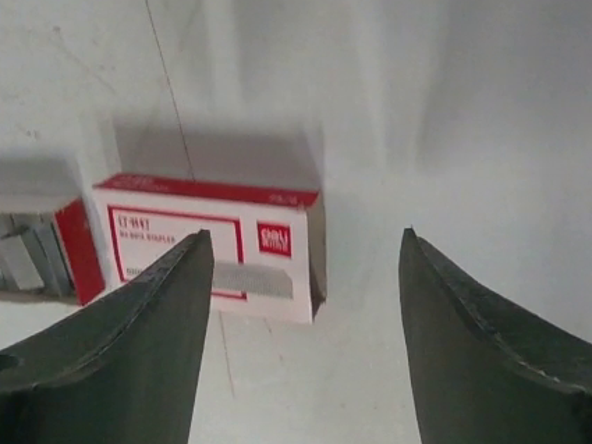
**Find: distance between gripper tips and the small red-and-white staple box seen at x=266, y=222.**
1.9 centimetres

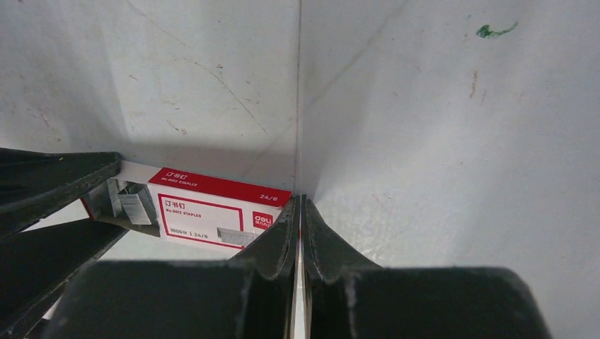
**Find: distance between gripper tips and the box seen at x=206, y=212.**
4.5 centimetres

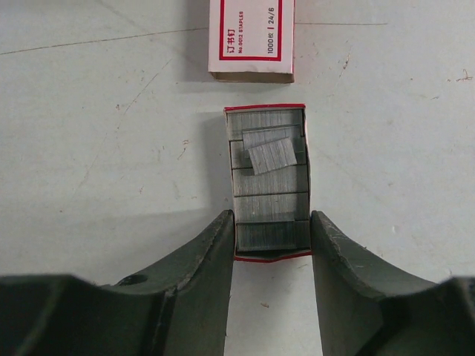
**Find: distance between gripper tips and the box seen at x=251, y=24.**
8.6 centimetres

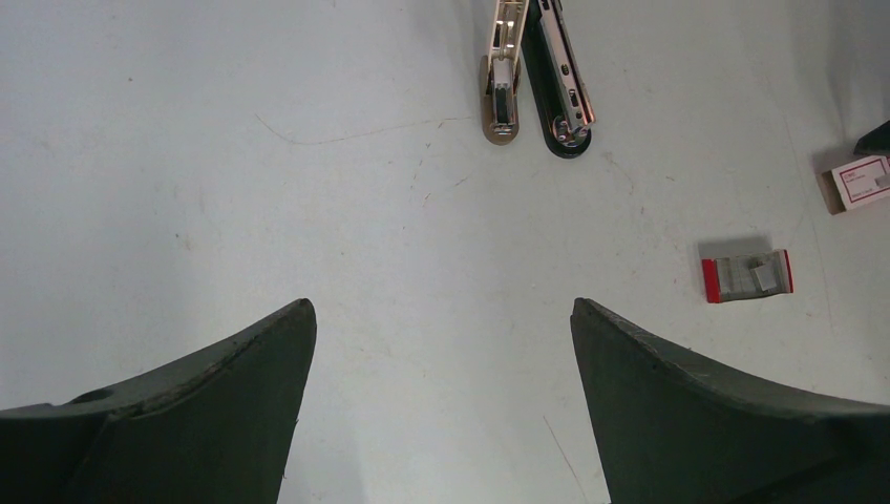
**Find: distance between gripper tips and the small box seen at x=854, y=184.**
43.5 centimetres

